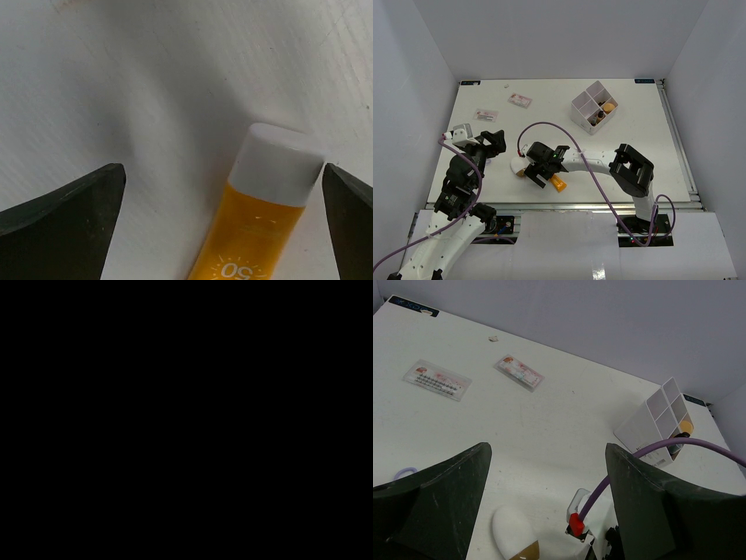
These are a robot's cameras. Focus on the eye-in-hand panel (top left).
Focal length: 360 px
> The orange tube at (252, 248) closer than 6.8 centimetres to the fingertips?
yes
